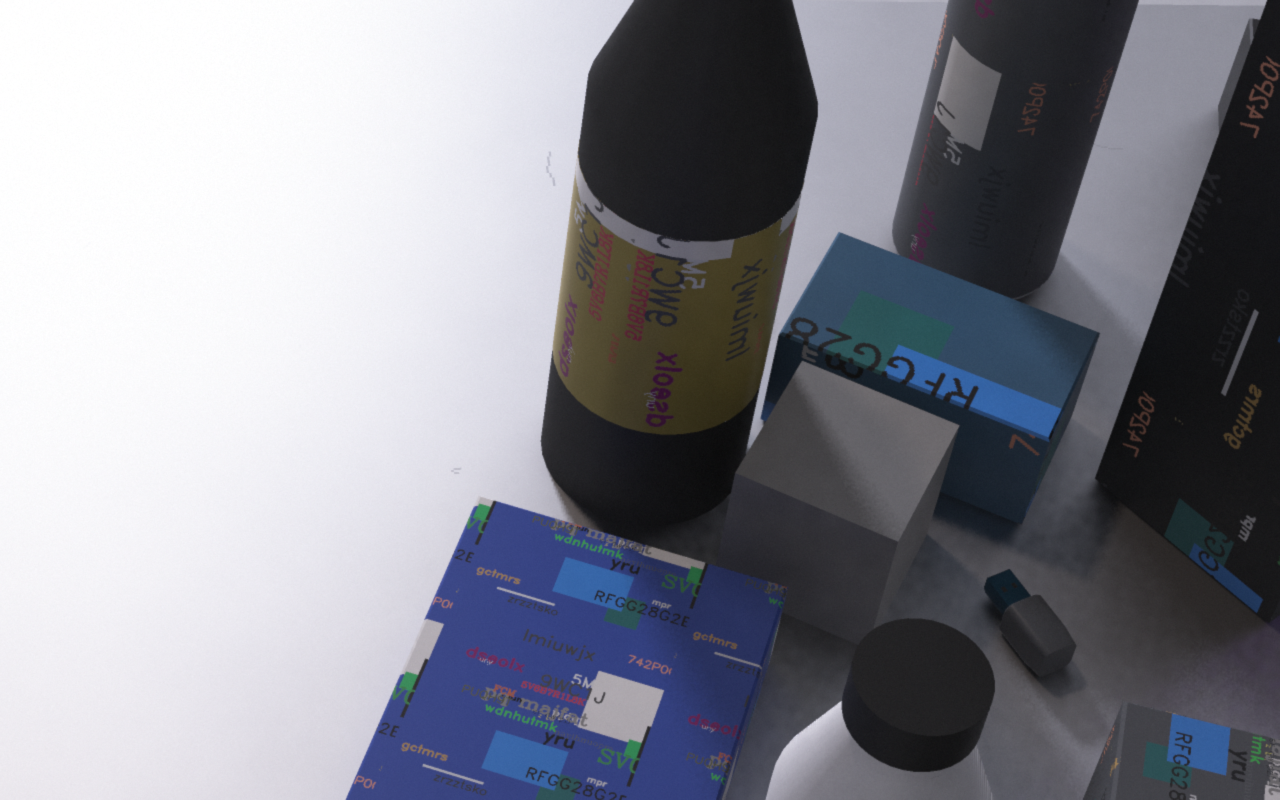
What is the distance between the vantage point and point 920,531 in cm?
78.3

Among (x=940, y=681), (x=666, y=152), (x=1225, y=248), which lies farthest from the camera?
(x=1225, y=248)

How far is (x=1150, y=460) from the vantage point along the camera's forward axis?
31.58 inches

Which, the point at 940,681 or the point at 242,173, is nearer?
the point at 940,681

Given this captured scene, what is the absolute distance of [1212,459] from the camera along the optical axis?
782 mm

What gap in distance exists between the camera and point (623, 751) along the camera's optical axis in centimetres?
70.0

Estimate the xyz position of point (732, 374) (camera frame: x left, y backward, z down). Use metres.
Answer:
(-0.025, -0.756, -0.007)

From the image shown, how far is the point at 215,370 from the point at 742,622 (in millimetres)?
186

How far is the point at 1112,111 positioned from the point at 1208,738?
0.435 m

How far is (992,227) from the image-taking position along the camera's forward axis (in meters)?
0.841

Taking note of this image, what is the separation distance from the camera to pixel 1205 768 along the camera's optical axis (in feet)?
1.752

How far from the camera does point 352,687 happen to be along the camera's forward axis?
745mm

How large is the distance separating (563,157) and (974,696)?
0.363m

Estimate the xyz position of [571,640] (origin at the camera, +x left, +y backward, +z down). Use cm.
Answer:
(1.8, -72.2, 6.3)

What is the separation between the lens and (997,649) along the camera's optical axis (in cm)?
77.9

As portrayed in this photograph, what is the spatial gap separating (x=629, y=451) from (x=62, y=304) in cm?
18.3

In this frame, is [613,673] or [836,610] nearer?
[613,673]
